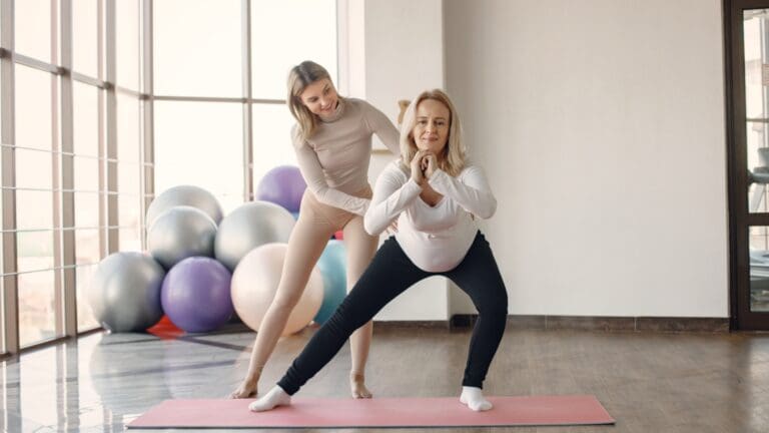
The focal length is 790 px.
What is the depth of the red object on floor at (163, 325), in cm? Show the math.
Opposite edges: (162, 316), (183, 335)
Actual size ≈ 19.4 cm
Apparent size = √((183 − 162)² + (335 − 316)²) = 28 px
Depth = focal length × actual size ÷ apparent size = 790 × 19.4 ÷ 28 = 547.4 cm
